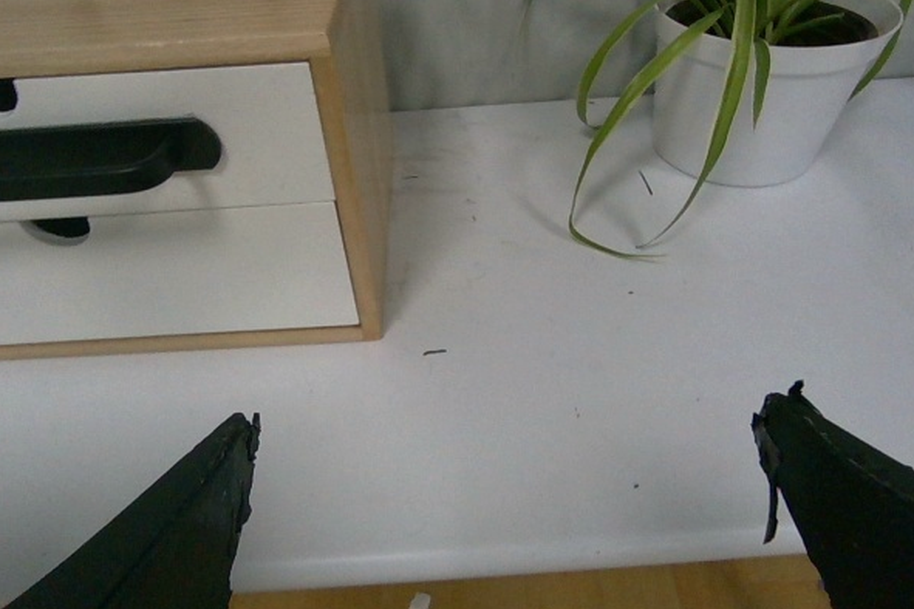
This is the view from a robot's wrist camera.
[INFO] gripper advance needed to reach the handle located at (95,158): 0.209 m.
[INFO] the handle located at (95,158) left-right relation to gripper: Left.
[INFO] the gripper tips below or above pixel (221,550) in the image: Above.
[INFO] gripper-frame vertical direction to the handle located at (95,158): Down.
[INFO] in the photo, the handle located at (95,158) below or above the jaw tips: Above.
